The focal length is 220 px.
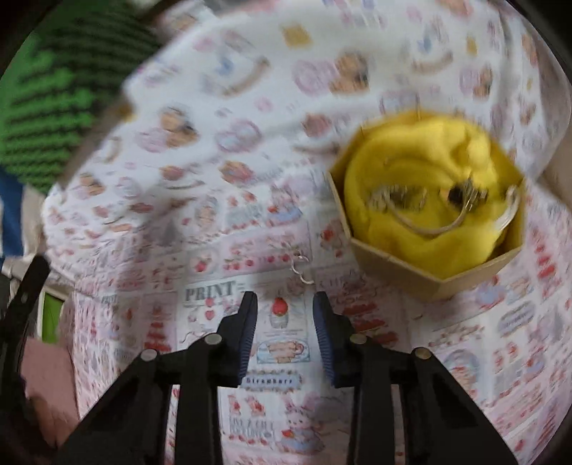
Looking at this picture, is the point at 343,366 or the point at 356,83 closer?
the point at 343,366

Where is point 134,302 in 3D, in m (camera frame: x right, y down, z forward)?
(-0.163, 0.066, 0.191)

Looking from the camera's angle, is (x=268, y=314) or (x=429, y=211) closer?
(x=429, y=211)

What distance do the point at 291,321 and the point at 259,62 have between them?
0.166 meters

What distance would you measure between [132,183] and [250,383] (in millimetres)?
208

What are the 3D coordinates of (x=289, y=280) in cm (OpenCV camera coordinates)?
(0.3, 2.6, 14.5)

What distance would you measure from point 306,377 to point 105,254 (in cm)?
34.2

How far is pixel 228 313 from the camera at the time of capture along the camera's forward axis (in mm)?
149

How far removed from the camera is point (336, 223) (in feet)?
0.502

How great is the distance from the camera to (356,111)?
14.0 cm

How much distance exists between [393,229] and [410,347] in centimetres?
6.8

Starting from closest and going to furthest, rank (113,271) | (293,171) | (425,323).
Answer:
(425,323) < (293,171) < (113,271)

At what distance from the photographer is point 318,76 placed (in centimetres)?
11.5

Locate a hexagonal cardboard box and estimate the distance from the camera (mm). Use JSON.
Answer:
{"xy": [429, 275], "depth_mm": 75}

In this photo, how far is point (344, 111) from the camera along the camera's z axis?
141 millimetres

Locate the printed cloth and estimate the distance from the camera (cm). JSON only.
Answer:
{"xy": [214, 178], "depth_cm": 19.7}

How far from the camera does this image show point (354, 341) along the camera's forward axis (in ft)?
0.250

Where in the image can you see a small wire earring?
(300, 268)

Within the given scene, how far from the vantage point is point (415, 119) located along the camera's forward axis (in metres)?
0.118

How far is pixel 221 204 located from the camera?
198 millimetres
